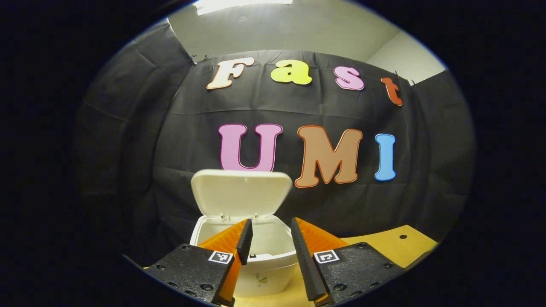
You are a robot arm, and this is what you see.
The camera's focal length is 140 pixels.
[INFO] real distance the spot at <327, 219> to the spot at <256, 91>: 80.8cm
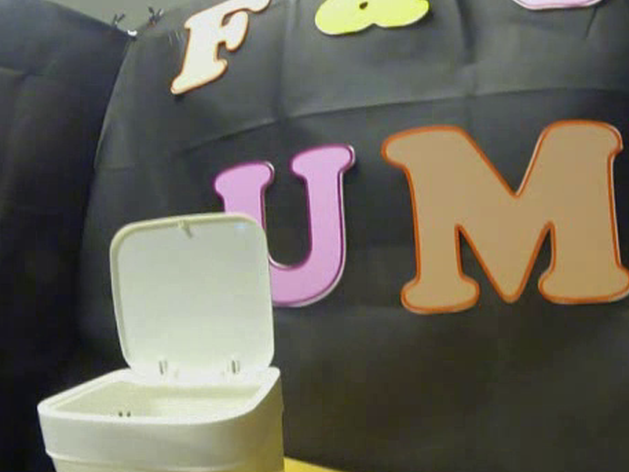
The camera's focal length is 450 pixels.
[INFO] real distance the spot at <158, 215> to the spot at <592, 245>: 80.4cm
